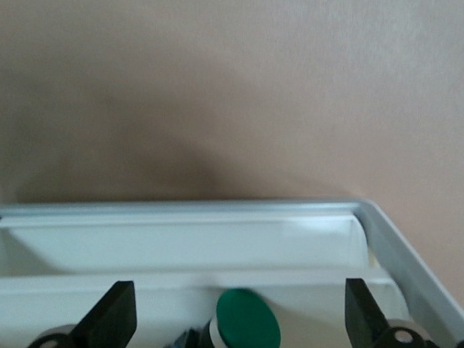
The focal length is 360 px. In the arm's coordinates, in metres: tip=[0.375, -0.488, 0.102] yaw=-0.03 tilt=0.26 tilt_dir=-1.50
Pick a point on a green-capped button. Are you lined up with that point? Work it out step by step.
Green-capped button: pixel (248, 324)
Where the gripper would land: (246, 188)
Offset right in the image ≈ 0.002 m
Offset up in the image ≈ -0.024 m
Image right, in the arm's axes = (cos(yaw), sin(yaw)) = (cos(-0.03), sin(-0.03)) = (1.000, -0.030)
Image up, in the arm's axes = (-sin(yaw), cos(yaw)) = (0.030, 1.000)
Move = offset right * image right + offset up * image up = 0.002 * (1.000, -0.030) + (-0.024) * (0.030, 1.000) = (0.001, -0.024) m
Target = tip + move = (0.375, -0.488) + (0.001, -0.024) = (0.376, -0.512) m
Distance to move = sqrt(0.001^2 + (-0.024)^2) = 0.024 m
Lined up (within 0.02 m)? 0.024 >= 0.02, so no
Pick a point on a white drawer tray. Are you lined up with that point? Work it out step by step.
White drawer tray: pixel (151, 296)
Where the gripper would land: (246, 188)
Offset right in the image ≈ -0.048 m
Offset up in the image ≈ -0.017 m
Image right, in the arm's axes = (cos(yaw), sin(yaw)) = (cos(-0.03), sin(-0.03)) = (1.000, -0.030)
Image up, in the arm's axes = (-sin(yaw), cos(yaw)) = (0.030, 1.000)
Move = offset right * image right + offset up * image up = -0.048 * (1.000, -0.030) + (-0.017) * (0.030, 1.000) = (-0.049, -0.016) m
Target = tip + move = (0.375, -0.488) + (-0.049, -0.016) = (0.326, -0.504) m
Distance to move = sqrt((-0.049)^2 + (-0.016)^2) = 0.052 m
Lined up (within 0.02 m)? 0.052 >= 0.02, so no
